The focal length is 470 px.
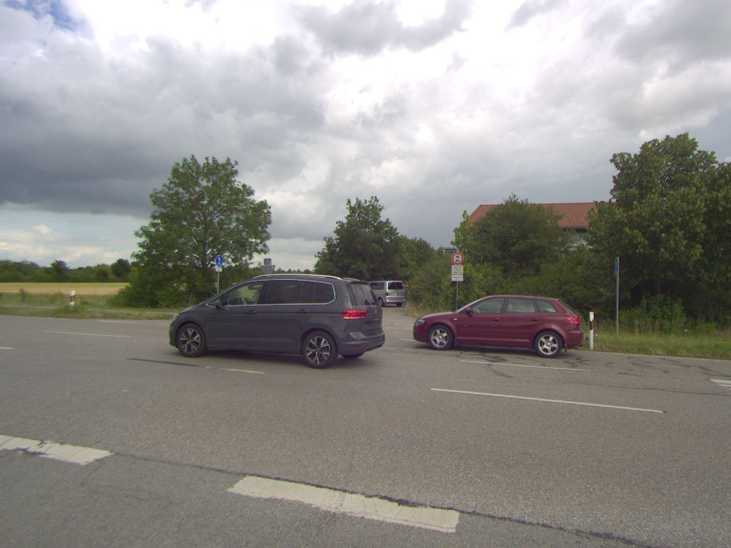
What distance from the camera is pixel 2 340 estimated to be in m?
10.7

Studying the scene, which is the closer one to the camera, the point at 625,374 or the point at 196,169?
the point at 625,374

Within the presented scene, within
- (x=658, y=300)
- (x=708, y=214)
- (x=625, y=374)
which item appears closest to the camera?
(x=625, y=374)

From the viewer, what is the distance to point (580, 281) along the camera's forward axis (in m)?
24.5

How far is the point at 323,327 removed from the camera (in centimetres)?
865

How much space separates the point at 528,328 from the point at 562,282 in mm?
13870

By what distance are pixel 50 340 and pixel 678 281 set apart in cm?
2446

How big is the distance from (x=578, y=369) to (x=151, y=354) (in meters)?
8.18

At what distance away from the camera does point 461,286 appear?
76.0 ft

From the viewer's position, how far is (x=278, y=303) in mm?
8779

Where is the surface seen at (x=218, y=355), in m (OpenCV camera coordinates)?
(-2.86, 1.53, 9.30)

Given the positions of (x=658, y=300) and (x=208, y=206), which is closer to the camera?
(x=658, y=300)

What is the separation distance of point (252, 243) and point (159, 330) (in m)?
14.8

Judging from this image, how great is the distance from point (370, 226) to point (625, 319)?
2311 centimetres

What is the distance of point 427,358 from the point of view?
9.59 meters

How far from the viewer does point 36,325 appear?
14033 millimetres

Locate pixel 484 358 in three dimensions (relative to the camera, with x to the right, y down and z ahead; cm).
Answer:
(250, 170, 967)

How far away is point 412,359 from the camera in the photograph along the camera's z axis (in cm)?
955

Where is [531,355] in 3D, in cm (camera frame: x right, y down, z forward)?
(374, 177, 1031)

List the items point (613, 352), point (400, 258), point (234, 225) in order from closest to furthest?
point (613, 352)
point (234, 225)
point (400, 258)

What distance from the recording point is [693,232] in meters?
17.7

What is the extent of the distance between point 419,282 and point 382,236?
13473mm

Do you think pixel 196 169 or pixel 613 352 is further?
pixel 196 169
